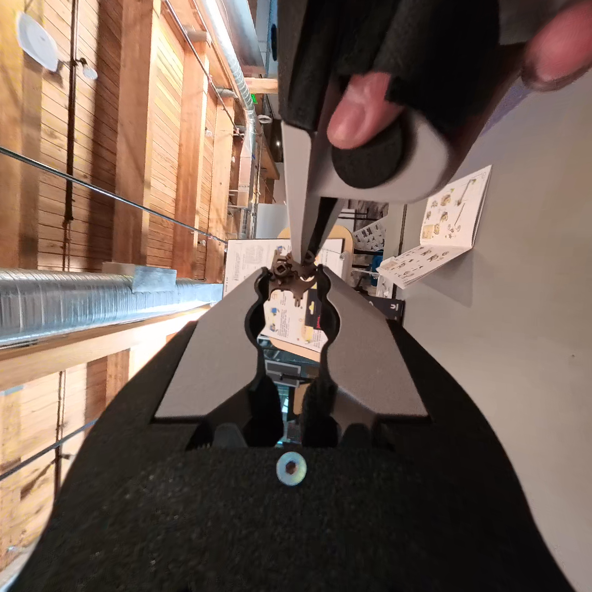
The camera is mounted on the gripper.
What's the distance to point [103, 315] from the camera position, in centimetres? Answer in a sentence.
From the lens, point [103, 315] is about 208.4 centimetres away.

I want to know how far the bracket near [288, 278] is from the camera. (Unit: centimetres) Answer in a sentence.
From where the picture was taken, the bracket near [288, 278] is about 14.6 centimetres away.

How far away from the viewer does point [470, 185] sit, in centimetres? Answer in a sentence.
The z-distance from the camera to point [470, 185] is 30.2 centimetres.

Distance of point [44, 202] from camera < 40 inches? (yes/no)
No

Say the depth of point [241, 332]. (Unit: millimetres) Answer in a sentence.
Relative to the camera, point [241, 332] sits at a depth of 89 millimetres.

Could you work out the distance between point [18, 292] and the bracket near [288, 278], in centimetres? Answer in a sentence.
The actual distance between point [18, 292] and the bracket near [288, 278] is close to 211.3 centimetres.

